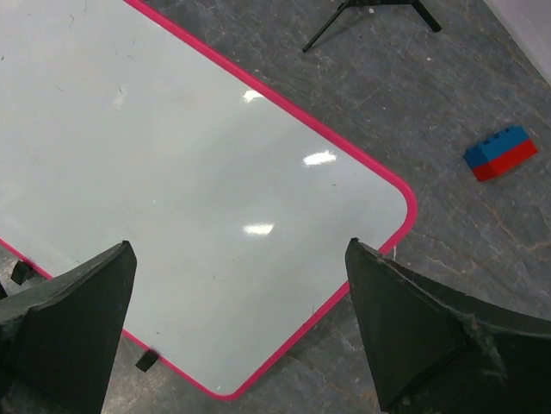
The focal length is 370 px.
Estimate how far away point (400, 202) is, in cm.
23.1
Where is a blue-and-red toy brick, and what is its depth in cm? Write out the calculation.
Location: (500, 153)
Endpoints: (491, 136), (509, 169)
Apparent size = sqrt((509 - 491)**2 + (169 - 136)**2) = 38 px
Actual size ~ 4.4 cm
Distance = focal length * actual size / apparent size = 370 * 4.4 / 38 = 42.8 cm
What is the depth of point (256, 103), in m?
0.24
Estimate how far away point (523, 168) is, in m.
0.47
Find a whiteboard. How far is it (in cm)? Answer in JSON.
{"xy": [128, 142], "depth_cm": 28.0}
